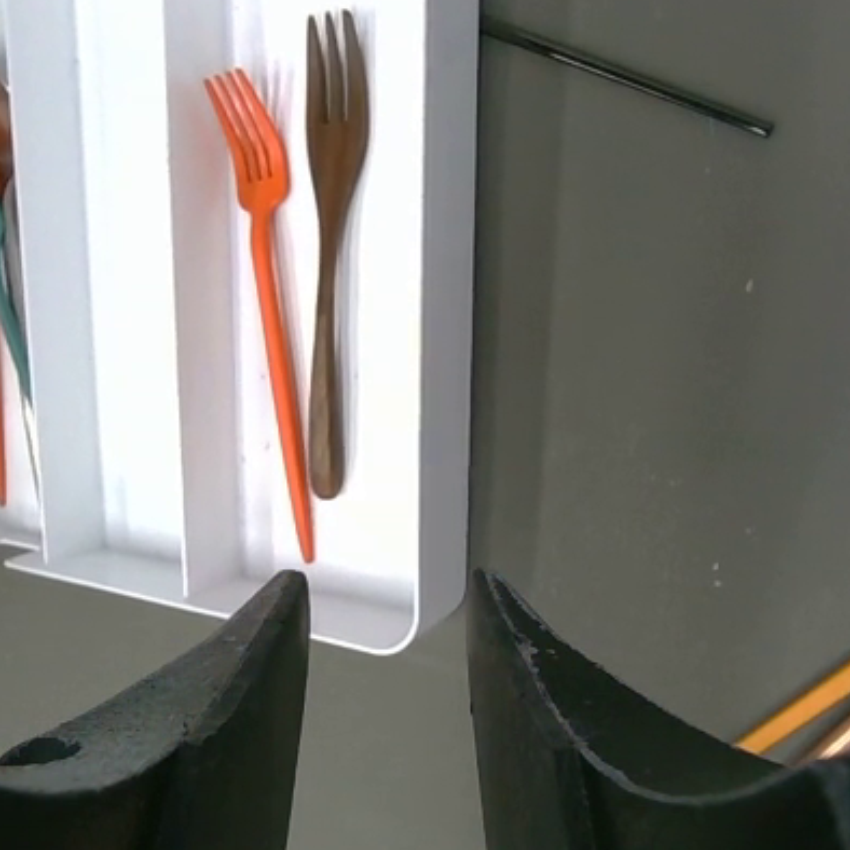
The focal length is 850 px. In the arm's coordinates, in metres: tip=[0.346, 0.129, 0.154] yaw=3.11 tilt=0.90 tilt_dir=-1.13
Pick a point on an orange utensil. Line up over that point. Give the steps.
Orange utensil: pixel (247, 126)
Where the gripper would land: (606, 498)
Offset right in the image ≈ -0.128 m
Offset up in the image ≈ 0.127 m
Image right, in the arm's axes = (cos(yaw), sin(yaw)) = (cos(3.11), sin(3.11)) = (-1.000, 0.032)
Image up, in the arm's axes = (-sin(yaw), cos(yaw)) = (-0.032, -1.000)
Move = offset right · image right + offset up · image up = -0.128 · (-1.000, 0.032) + 0.127 · (-0.032, -1.000) = (0.124, -0.131) m
Target = tip + move = (0.346, 0.129) + (0.124, -0.131) = (0.470, -0.002) m
Length of the move = √(0.124² + (-0.131)²) = 0.180 m
Lined up before the move (within 0.02 m)? 0.180 ≥ 0.02, so no
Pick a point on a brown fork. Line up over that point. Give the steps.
Brown fork: pixel (337, 83)
Where the gripper would land: (606, 498)
Offset right in the image ≈ -0.092 m
Offset up in the image ≈ 0.138 m
Image right, in the arm's axes = (cos(yaw), sin(yaw)) = (cos(3.11), sin(3.11)) = (-1.000, 0.032)
Image up, in the arm's axes = (-sin(yaw), cos(yaw)) = (-0.032, -1.000)
Move = offset right · image right + offset up · image up = -0.092 · (-1.000, 0.032) + 0.138 · (-0.032, -1.000) = (0.088, -0.141) m
Target = tip + move = (0.346, 0.129) + (0.088, -0.141) = (0.434, -0.012) m
Length of the move = √(0.088² + (-0.141)²) = 0.166 m
Lined up before the move (within 0.02 m)? 0.166 ≥ 0.02, so no
